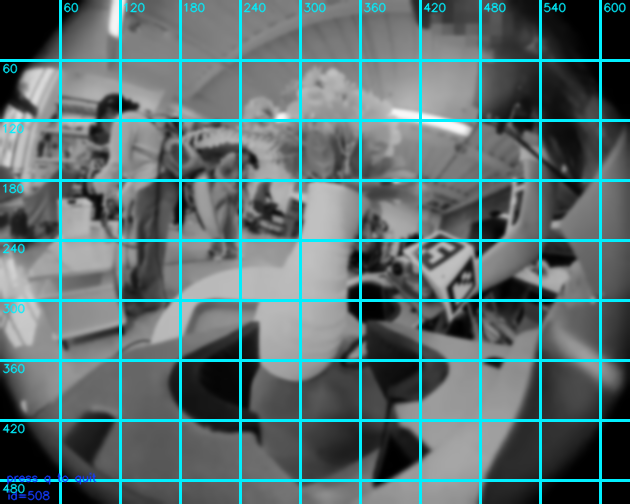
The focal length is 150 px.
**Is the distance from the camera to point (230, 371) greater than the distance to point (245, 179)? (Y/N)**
N

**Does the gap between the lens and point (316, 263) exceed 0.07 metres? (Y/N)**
Y

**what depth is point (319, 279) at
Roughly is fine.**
0.12 metres from the camera.

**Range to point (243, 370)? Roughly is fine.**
About 0.06 metres from the camera.

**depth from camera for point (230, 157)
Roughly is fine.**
It's roughly 1.44 metres from the lens.

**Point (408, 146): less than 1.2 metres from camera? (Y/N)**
N

